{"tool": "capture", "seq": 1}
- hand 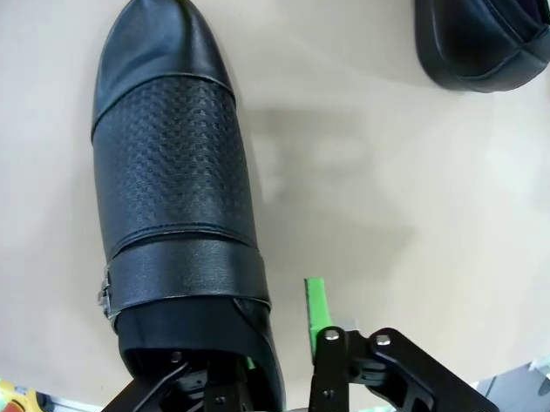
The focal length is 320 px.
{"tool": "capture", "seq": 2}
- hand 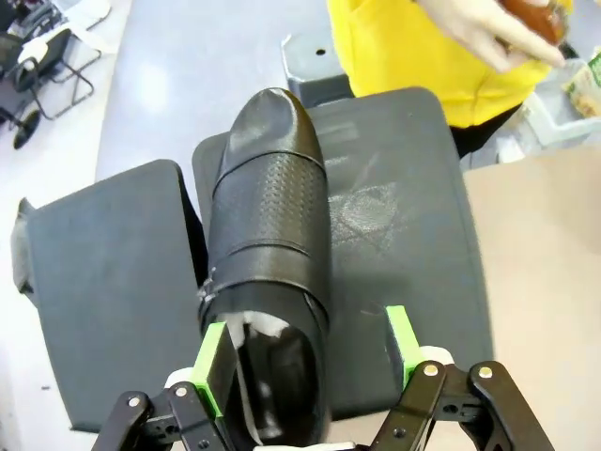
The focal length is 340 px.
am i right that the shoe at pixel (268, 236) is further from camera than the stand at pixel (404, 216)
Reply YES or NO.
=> NO.
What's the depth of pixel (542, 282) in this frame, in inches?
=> Depth: 12 inches.
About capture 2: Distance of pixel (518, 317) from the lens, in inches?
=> 12 inches, roughly.
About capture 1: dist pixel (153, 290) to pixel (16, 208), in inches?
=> Looks like 6 inches.
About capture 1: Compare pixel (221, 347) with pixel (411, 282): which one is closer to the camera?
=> Pixel (221, 347) is nearer the lens.
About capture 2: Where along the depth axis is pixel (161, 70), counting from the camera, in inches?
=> Maybe 72 inches.
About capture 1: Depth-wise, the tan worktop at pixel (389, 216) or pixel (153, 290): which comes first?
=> Pixel (153, 290) is the nearer one.
